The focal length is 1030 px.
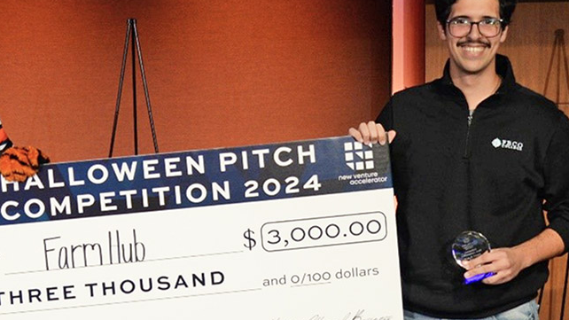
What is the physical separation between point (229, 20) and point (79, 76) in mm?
768

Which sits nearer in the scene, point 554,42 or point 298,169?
point 298,169

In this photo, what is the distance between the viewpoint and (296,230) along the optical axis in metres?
2.51

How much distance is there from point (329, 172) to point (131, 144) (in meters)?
2.52

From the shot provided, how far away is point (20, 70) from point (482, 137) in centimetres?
304

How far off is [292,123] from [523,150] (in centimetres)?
268

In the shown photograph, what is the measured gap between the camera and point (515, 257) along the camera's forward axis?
2.30 m

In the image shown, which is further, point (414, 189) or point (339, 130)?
point (339, 130)

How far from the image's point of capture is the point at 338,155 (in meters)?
2.52

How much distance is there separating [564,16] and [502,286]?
88.7 inches

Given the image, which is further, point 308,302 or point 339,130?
point 339,130

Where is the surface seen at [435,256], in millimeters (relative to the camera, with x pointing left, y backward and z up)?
(-341, -2385, -220)

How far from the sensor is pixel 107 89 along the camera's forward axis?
16.1ft

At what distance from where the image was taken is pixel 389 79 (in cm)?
501

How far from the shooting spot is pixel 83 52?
4885 mm

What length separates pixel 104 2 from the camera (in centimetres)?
489

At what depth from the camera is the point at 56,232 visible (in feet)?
7.87

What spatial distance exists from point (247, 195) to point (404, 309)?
18.2 inches

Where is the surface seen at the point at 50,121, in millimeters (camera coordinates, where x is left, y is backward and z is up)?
(1117, -4883, 185)

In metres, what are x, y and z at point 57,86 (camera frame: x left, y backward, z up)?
(1.09, -4.89, 0.35)

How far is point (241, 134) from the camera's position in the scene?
16.4 ft
